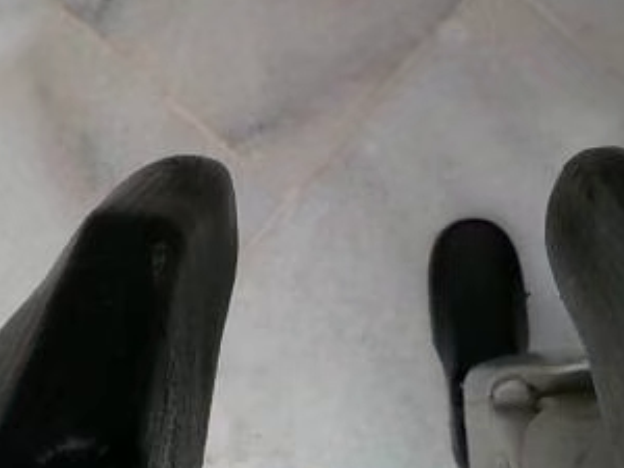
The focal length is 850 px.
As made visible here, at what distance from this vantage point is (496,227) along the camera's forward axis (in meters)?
0.663

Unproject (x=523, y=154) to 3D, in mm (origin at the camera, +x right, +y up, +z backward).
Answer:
(167, 62, -660)

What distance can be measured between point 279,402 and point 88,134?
270 mm

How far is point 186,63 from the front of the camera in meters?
0.693

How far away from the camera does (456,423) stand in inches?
26.21

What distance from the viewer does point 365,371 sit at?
684 millimetres

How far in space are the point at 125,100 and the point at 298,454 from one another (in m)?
0.318

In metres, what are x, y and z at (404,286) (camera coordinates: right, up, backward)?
(0.074, -0.040, -0.677)

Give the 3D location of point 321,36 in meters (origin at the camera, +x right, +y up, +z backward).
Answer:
(0.008, 0.161, -0.677)

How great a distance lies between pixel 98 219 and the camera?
3.82 inches

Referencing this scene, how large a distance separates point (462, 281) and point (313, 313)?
0.404ft

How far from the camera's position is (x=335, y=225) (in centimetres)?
68.2

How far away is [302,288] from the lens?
2.256ft

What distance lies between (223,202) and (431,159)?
0.571 meters

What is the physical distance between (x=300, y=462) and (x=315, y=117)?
0.274m

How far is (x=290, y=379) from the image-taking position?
2.271 feet

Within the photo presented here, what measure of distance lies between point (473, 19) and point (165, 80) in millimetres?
257

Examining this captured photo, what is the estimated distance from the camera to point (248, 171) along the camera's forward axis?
690 millimetres
